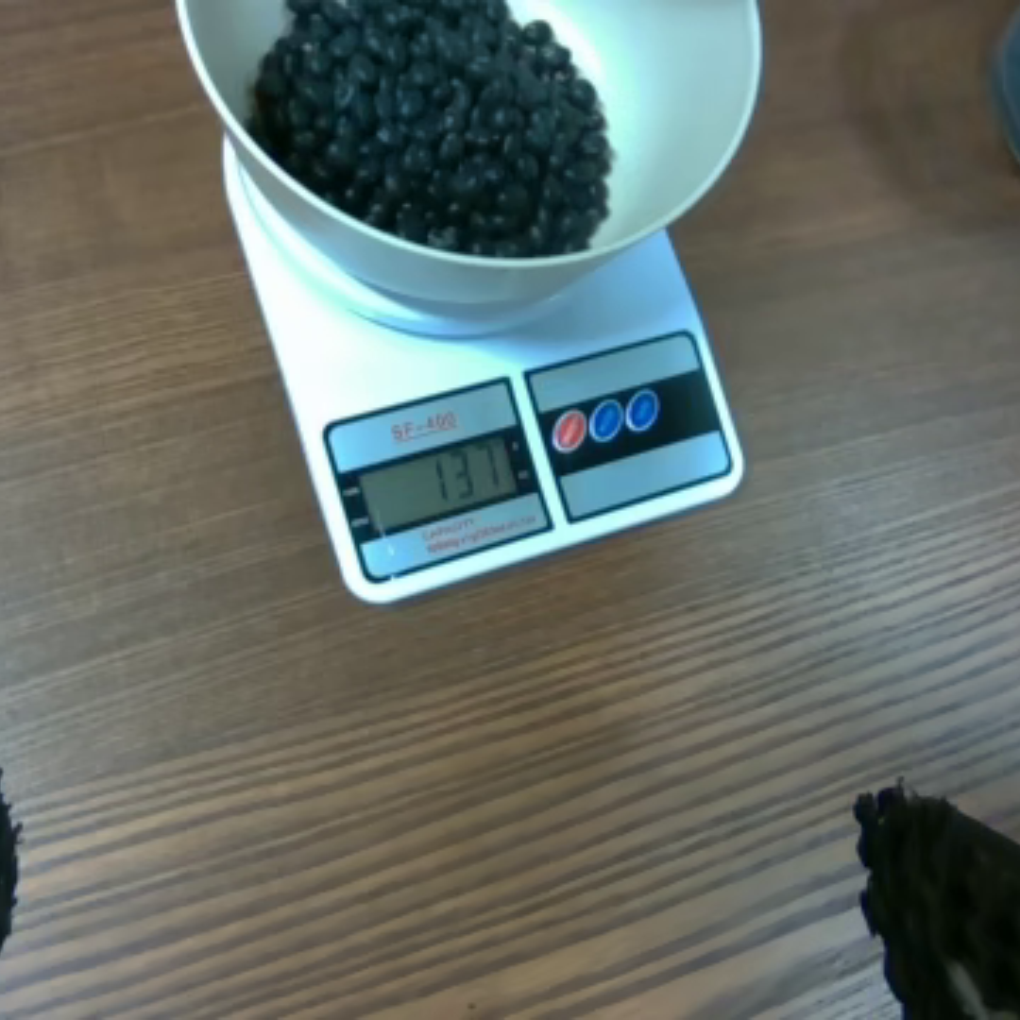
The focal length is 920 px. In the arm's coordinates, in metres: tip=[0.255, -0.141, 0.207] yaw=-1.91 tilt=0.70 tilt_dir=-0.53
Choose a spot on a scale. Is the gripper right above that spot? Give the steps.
Scale: pixel (511, 440)
Where the gripper would land: (351, 759)
Offset right in the image ~ 0.050 m
Offset up in the image ~ 0.108 m
Image right, in the arm's axes = (cos(yaw), sin(yaw)) = (cos(-1.91), sin(-1.91)) = (-0.333, -0.943)
Image up, in the arm's axes = (-sin(yaw), cos(yaw)) = (0.943, -0.333)
Move = offset right * image right + offset up * image up = 0.050 * (-0.333, -0.943) + 0.108 * (0.943, -0.333) = (0.085, -0.083) m
Goal = tip + move = (0.255, -0.141) + (0.085, -0.083) = (0.340, -0.224) m
Length of the move = sqrt(0.085**2 + (-0.083)**2) = 0.119 m
Lined up (within 0.02 m)? 0.119 >= 0.02, so no
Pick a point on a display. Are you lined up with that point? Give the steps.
Display: pixel (454, 480)
Where the gripper would land: (351, 759)
Offset right in the image ~ 0.030 m
Offset up in the image ~ 0.092 m
Image right, in the arm's axes = (cos(yaw), sin(yaw)) = (cos(-1.91), sin(-1.91)) = (-0.333, -0.943)
Image up, in the arm's axes = (-sin(yaw), cos(yaw)) = (0.943, -0.333)
Move = offset right * image right + offset up * image up = 0.030 * (-0.333, -0.943) + 0.092 * (0.943, -0.333) = (0.077, -0.059) m
Goal = tip + move = (0.255, -0.141) + (0.077, -0.059) = (0.332, -0.200) m
Length of the move = sqrt(0.077**2 + (-0.059)**2) = 0.097 m
Lined up (within 0.02 m)? 0.097 >= 0.02, so no
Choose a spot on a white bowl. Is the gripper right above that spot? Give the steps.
White bowl: pixel (664, 52)
Where the gripper would land: (351, 759)
Offset right in the image ~ 0.092 m
Offset up in the image ~ 0.232 m
Image right, in the arm's axes = (cos(yaw), sin(yaw)) = (cos(-1.91), sin(-1.91)) = (-0.333, -0.943)
Image up, in the arm's axes = (-sin(yaw), cos(yaw)) = (0.943, -0.333)
Move = offset right * image right + offset up * image up = 0.092 * (-0.333, -0.943) + 0.232 * (0.943, -0.333) = (0.188, -0.164) m
Goal = tip + move = (0.255, -0.141) + (0.188, -0.164) = (0.443, -0.305) m
Length of the move = sqrt(0.188**2 + (-0.164)**2) = 0.249 m
Lined up (within 0.02 m)? 0.249 >= 0.02, so no
